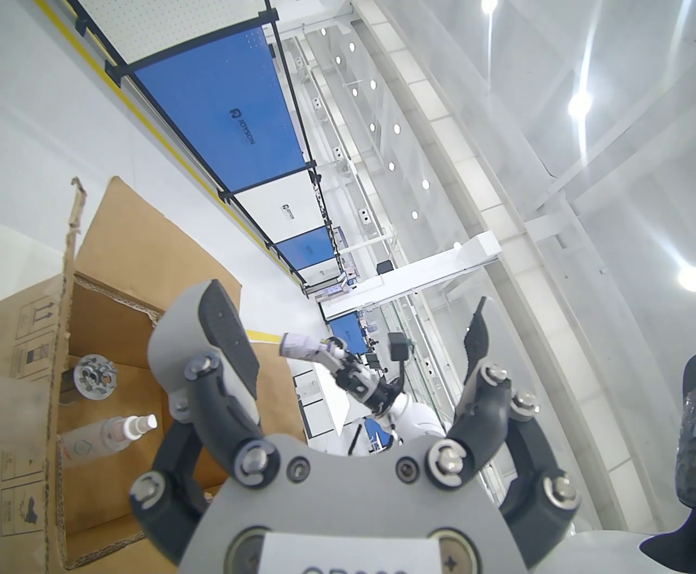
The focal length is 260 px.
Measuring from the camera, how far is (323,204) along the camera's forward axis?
365.0 centimetres

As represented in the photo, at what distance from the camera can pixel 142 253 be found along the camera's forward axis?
0.305 m

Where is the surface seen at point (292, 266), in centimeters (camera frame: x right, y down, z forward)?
(-118.2, -38.8, 491.7)

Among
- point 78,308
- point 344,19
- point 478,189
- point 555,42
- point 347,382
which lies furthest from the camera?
point 344,19

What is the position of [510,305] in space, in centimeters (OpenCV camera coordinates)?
(336.3, 39.6, 555.4)

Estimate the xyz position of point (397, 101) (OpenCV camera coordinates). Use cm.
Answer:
(107.5, -477.6, 652.3)

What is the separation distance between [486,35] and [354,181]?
446.1cm

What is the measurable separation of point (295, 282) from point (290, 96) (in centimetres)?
359.6

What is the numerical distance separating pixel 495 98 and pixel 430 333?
552.0 cm

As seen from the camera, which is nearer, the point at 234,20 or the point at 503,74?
the point at 234,20

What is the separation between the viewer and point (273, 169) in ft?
9.192

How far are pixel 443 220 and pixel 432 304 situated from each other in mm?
2305

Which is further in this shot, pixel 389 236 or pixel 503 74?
pixel 389 236

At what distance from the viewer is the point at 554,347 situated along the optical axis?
4741mm

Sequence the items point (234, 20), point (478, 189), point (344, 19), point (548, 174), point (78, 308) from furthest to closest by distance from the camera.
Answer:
point (344, 19) > point (478, 189) > point (548, 174) > point (234, 20) > point (78, 308)

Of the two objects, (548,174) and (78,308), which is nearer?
(78,308)

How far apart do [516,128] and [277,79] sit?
449.1 centimetres

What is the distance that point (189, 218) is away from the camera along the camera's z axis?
2.029 metres

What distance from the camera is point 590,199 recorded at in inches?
155.06

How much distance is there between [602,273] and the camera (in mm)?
4152

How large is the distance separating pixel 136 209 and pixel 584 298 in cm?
620.3

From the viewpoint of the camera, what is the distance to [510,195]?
5.162 meters

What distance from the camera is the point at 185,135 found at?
2112 mm
